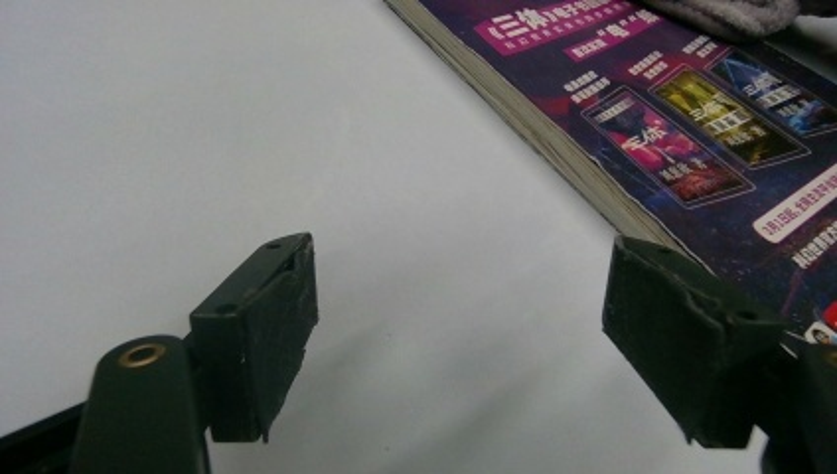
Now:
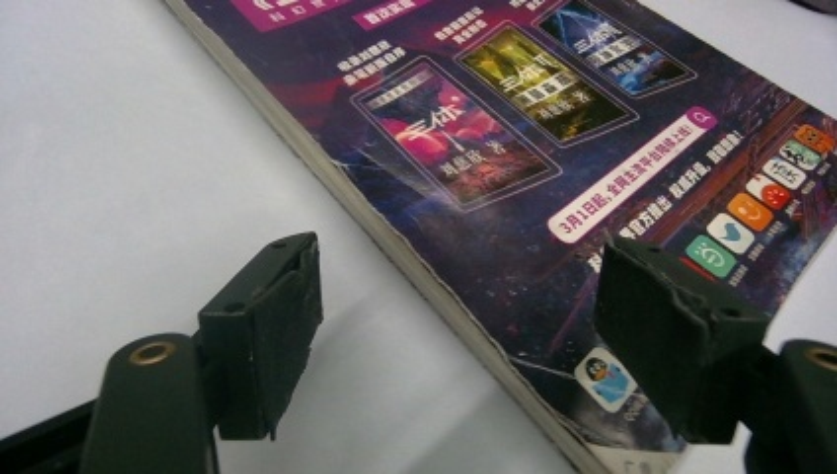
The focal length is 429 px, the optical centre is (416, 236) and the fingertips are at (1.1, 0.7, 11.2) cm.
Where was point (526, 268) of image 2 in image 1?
[745, 256]
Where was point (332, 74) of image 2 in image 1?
[562, 92]
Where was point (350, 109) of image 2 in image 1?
[583, 121]
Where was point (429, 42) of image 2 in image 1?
[625, 75]
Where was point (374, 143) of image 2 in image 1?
[607, 148]
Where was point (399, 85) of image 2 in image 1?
[612, 107]
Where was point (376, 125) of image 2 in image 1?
[604, 135]
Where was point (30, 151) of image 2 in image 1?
[346, 128]
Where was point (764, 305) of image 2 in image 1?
out of view
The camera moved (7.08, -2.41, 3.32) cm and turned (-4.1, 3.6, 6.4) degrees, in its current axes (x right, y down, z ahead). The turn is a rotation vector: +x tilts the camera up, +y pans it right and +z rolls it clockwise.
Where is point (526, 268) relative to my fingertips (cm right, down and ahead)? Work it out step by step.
Same point in image 1: (745, 256)
Lens distortion: small
With the camera's turn undone = (745, 256) rotated by (4.1, -3.6, -6.4) degrees = (703, 191)
Parallax in x = 703 - 526 = 177 px
Pixels from centre = 703 - 416 = 287 px
Depth = (focal length * move right - pixels from centre * move ahead) / parallax = (429 * 7.08 - 287 * 3.32) / 177 = (3037.32 - 952.84) / 177 = 2084.48 / 177 = 11.8 cm
Right of the camera = (x - centre x) * depth / focal length = (526 - 416) * 11.8 / 429 = 3.0 cm
Down from the camera = (y - centre y) * depth / focal length = (268 - 236) * 11.8 / 429 = 0.9 cm
Offset = (right, down, depth) - fingertips = (3.0, 0.9, 11.8) - (1.1, 0.7, 11.2) = (1.9, 0.2, 0.6) cm
Between the fingers? yes
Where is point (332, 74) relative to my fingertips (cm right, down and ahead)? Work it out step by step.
Same point in image 1: (562, 92)
Lens distortion: small
With the camera's turn undone = (562, 92) rotated by (4.1, -3.6, -6.4) degrees = (518, 46)
Parallax in x = 518 - 332 = 186 px
Pixels from centre = 518 - 416 = 102 px
Depth = (focal length * move right - pixels from centre * move ahead) / parallax = (429 * 7.08 - 102 * 3.32) / 186 = (3037.32 - 338.64) / 186 = 2698.68 / 186 = 14.5 cm
Right of the camera = (x - centre x) * depth / focal length = (332 - 416) * 14.5 / 429 = -2.8 cm
Down from the camera = (y - centre y) * depth / focal length = (74 - 236) * 14.5 / 429 = -5.5 cm
Offset = (right, down, depth) - fingertips = (-2.8, -5.5, 14.5) - (1.1, 0.7, 11.2) = (-3.9, -6.2, 3.3) cm
Between the fingers? no
